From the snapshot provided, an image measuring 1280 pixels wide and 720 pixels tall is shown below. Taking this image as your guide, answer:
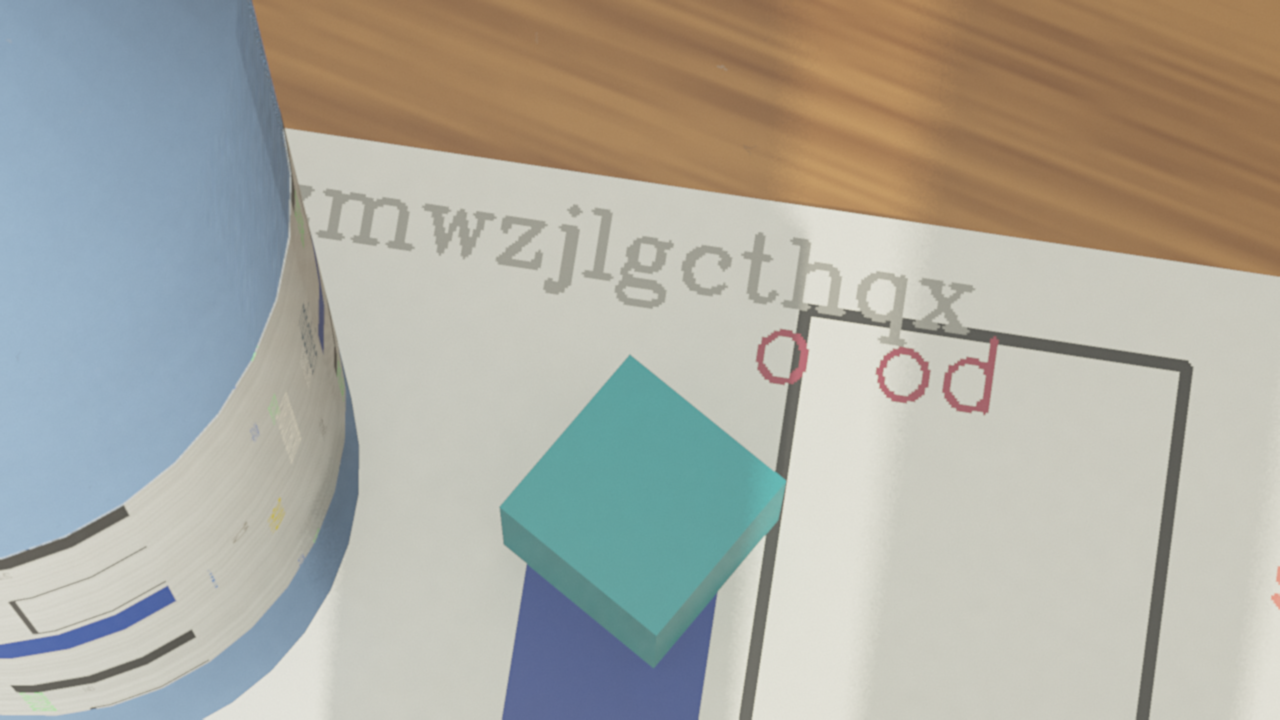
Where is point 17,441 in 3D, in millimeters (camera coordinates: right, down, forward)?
(-65, 9, 451)

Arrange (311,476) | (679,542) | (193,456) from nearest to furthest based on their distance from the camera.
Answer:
(193,456) → (311,476) → (679,542)

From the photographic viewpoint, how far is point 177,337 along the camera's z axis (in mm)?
461

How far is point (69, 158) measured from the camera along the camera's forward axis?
1.356 feet

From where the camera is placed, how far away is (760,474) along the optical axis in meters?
0.63

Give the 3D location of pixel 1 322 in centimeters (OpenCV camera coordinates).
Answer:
(-6.2, -0.4, 41.9)

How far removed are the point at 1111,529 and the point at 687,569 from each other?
0.07 m

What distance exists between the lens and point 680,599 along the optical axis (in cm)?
62.5

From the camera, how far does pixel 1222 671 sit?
0.65 metres

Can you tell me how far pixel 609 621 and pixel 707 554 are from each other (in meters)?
0.03

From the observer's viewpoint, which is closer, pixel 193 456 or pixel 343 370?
pixel 193 456

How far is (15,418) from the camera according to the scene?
0.44 metres

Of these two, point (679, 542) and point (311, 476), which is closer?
point (311, 476)

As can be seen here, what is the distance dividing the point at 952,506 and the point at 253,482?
0.489 ft

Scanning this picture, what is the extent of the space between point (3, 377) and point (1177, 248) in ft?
0.94

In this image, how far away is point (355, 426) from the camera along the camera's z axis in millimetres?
654

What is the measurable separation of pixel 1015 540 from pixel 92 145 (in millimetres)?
271

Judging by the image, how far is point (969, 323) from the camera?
66.6 cm

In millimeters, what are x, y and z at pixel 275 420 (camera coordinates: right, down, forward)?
(-46, 8, 538)

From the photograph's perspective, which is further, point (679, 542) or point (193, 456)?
point (679, 542)

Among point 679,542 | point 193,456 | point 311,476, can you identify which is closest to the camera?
point 193,456

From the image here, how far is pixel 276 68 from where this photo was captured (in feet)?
2.21

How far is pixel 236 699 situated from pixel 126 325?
0.22m
